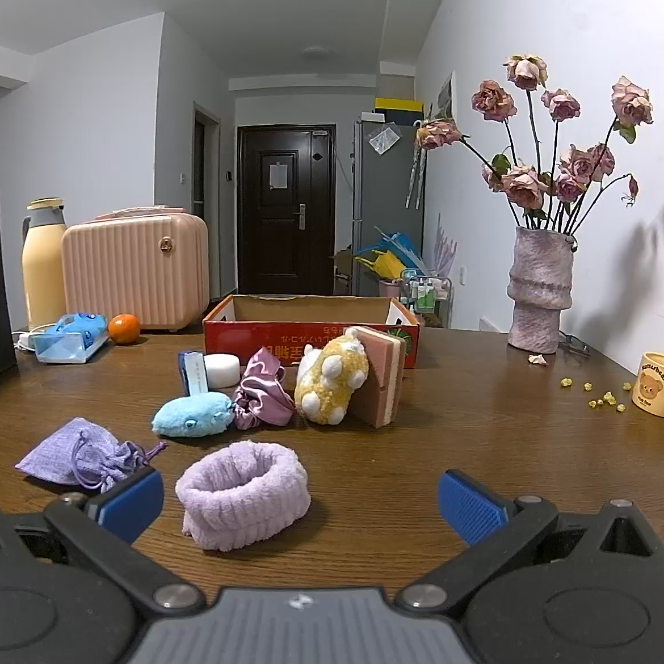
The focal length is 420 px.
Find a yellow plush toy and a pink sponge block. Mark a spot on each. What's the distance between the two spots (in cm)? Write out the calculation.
Yellow plush toy: at (331, 383), depth ~ 44.1 cm
Pink sponge block: at (381, 381), depth ~ 45.1 cm
Difference across the image ~ 5.5 cm
Depth difference = 45.1 - 44.1 = 1.0 cm
Straight-line distance = sqrt(difference across the image**2 + depth difference**2) = sqrt(5.5**2 + 1.0**2) = 5.6 cm
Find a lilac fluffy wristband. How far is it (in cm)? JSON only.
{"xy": [242, 491], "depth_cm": 27.4}
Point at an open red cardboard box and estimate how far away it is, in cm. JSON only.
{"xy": [307, 327], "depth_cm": 62.4}
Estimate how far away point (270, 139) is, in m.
4.561
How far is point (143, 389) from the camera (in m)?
0.564
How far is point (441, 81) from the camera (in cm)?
216.1
